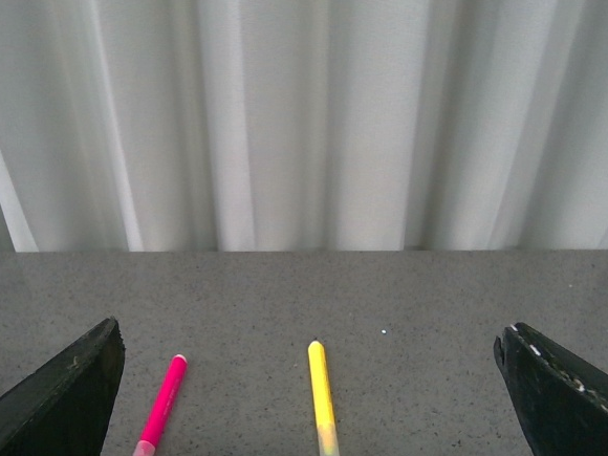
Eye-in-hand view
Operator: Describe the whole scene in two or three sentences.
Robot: Two slim, pen-like sticks, one pink and one yellow, lie on a dark grey speckled surface. Black gripper fingers reach in from the lower left and lower right. A pale grey curtain hangs in folds across the background.
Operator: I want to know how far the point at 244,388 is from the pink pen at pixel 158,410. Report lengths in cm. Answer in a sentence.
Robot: Going straight from the point at 244,388 to the pink pen at pixel 158,410 covers 8.9cm.
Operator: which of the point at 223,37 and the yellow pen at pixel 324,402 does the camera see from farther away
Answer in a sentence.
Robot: Between the point at 223,37 and the yellow pen at pixel 324,402, the greater distance from the camera belongs to the point at 223,37.
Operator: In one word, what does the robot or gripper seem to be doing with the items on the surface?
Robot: Grasping
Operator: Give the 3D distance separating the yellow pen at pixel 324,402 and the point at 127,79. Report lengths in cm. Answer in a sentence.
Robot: The 3D distance between the yellow pen at pixel 324,402 and the point at 127,79 comes to 48.2cm.
